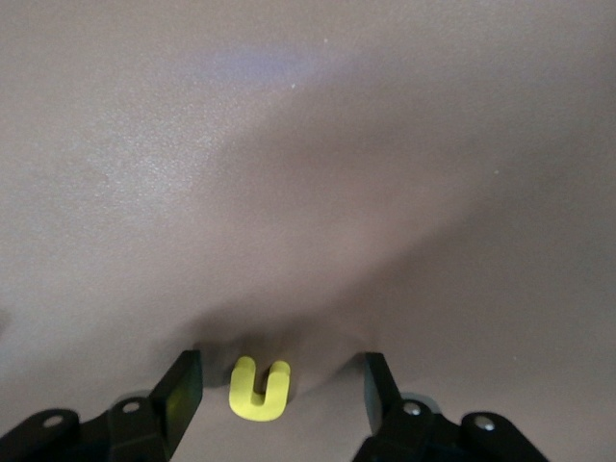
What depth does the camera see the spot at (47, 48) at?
130 millimetres.

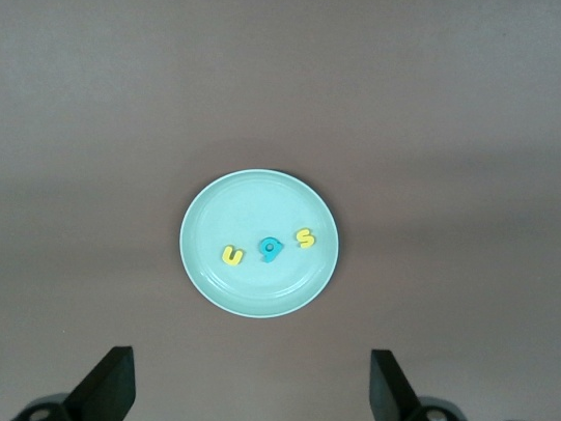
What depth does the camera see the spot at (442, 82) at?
467 millimetres.

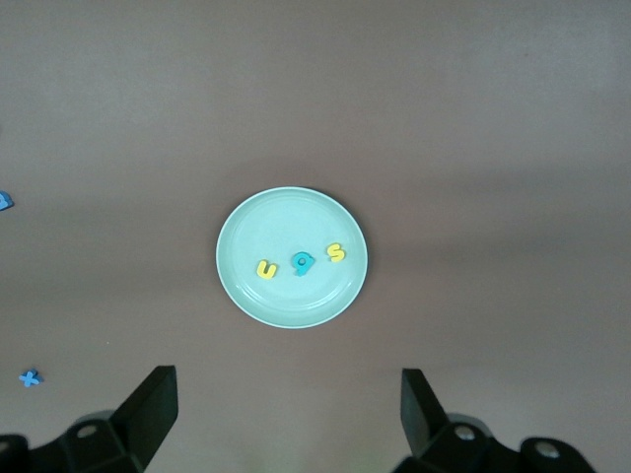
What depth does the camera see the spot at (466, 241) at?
517 millimetres.

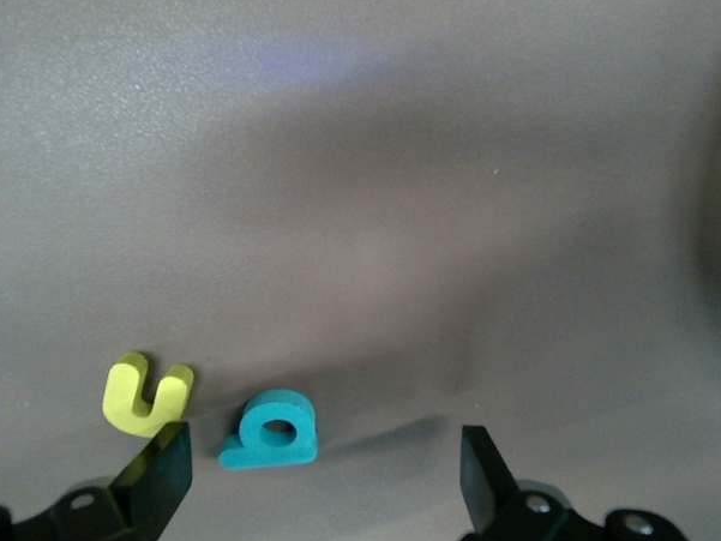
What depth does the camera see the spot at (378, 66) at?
123 millimetres.

